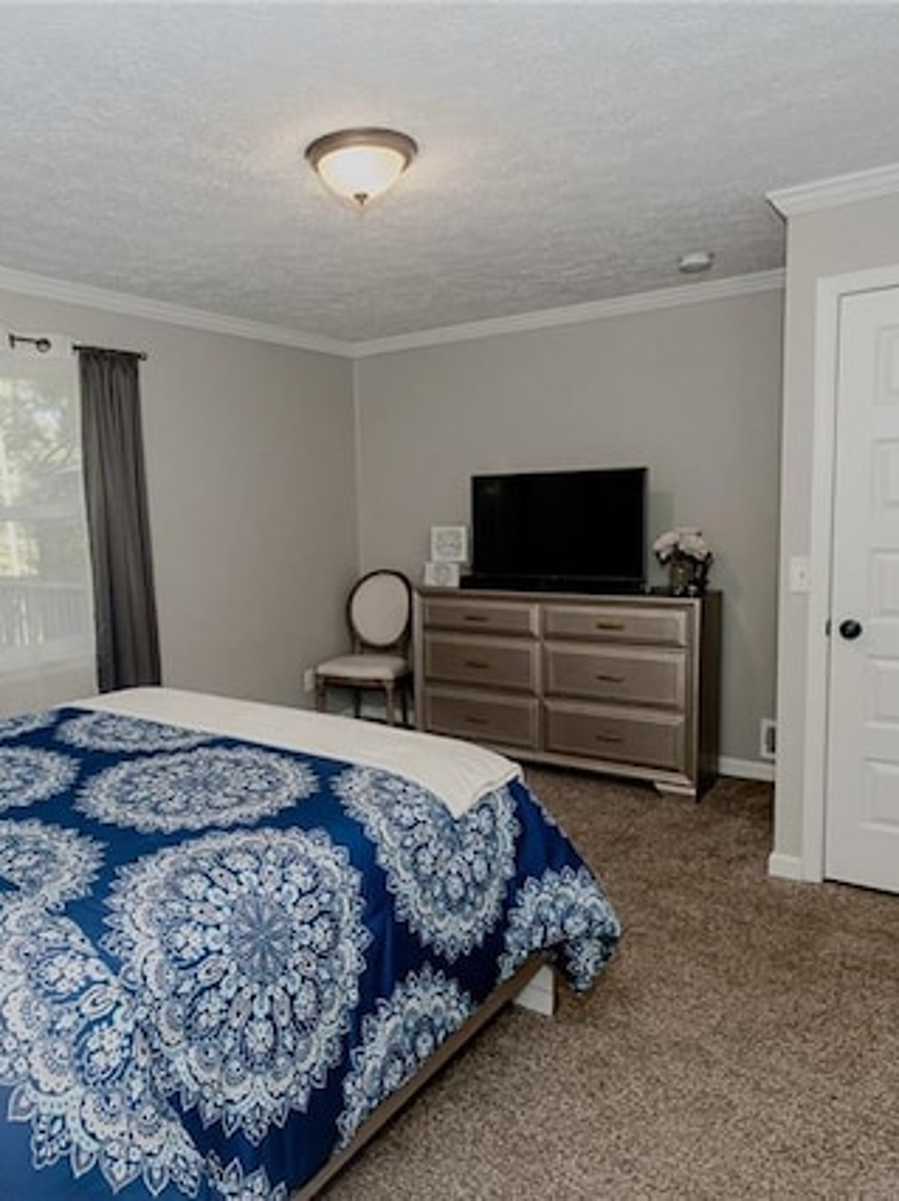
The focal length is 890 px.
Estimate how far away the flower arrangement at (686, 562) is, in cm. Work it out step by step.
Opposite edges: (683, 526), (683, 596)
Real span ≈ 33.4 cm
Span in pixels = 596 − 526 = 70 px
Distance = focal length × real span ÷ span in pixels = 890 × 33.4 ÷ 70 = 424.7 cm
